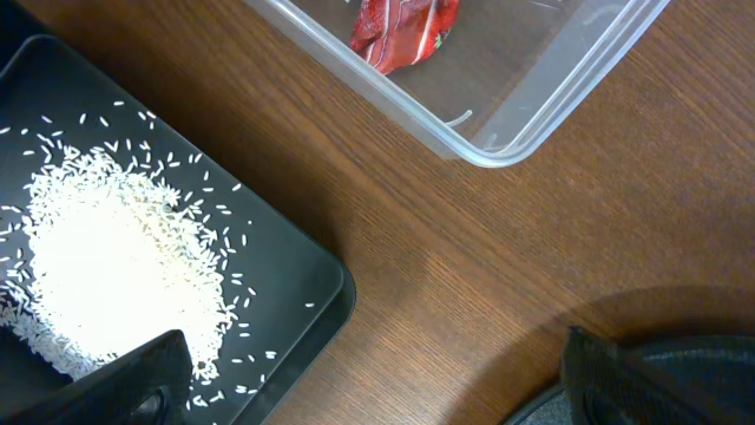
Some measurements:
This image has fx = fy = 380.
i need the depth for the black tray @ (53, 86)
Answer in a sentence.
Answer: I'd say 23.6 cm.
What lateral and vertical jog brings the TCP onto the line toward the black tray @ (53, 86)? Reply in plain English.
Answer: 20.2 cm to the left and 3.9 cm up in the gripper's frame.
